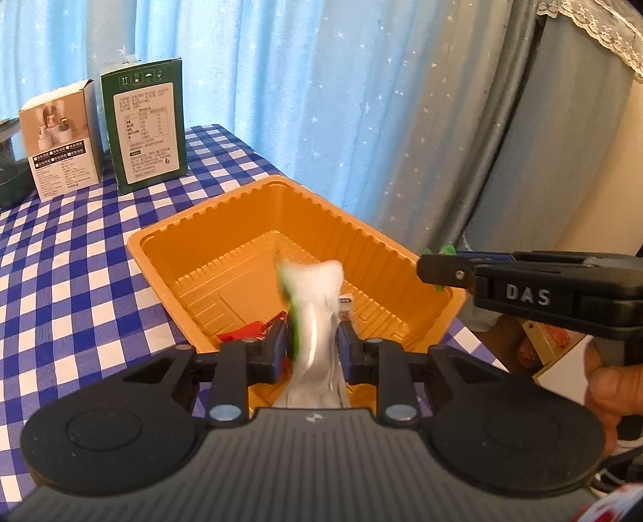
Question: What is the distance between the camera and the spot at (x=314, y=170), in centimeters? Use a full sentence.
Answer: As far as I can tell, the spot at (x=314, y=170) is 91.9 cm from the camera.

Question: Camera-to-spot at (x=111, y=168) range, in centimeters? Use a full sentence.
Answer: The spot at (x=111, y=168) has a depth from the camera of 47.8 cm.

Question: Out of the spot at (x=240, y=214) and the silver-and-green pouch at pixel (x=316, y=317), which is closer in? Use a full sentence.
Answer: From the camera's viewpoint, the closer of the spot at (x=240, y=214) and the silver-and-green pouch at pixel (x=316, y=317) is the silver-and-green pouch at pixel (x=316, y=317).

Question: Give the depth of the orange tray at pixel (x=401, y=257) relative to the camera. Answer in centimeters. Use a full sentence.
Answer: The camera is separated from the orange tray at pixel (x=401, y=257) by 29.3 cm.

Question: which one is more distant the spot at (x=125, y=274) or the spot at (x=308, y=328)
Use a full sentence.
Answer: Of the pair the spot at (x=125, y=274) and the spot at (x=308, y=328), the one farther out is the spot at (x=125, y=274).

